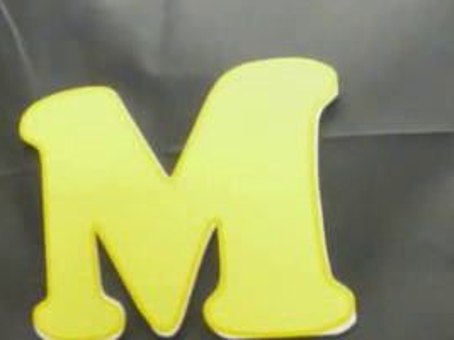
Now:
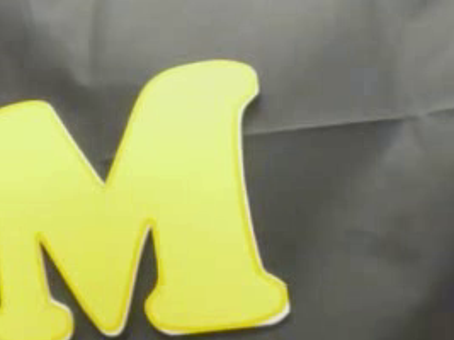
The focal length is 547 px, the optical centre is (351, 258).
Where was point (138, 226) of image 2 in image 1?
[203, 224]
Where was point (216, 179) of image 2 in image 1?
[289, 180]
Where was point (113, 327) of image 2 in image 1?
[167, 327]
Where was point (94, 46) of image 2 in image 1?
[164, 35]
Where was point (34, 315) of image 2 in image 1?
[84, 309]
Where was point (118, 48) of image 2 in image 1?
[189, 39]
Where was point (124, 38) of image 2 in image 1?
[196, 29]
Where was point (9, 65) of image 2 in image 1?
[72, 49]
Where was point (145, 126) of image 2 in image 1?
[216, 121]
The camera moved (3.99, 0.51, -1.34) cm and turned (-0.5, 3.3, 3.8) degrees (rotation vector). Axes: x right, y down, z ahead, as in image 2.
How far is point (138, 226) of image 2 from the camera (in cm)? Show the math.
Same point in image 1: (203, 224)
Lens distortion: too large to triangulate
Depth: about 53.2 cm
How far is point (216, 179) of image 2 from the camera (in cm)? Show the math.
Same point in image 1: (289, 180)
Lens distortion: too large to triangulate
Depth: about 53.9 cm
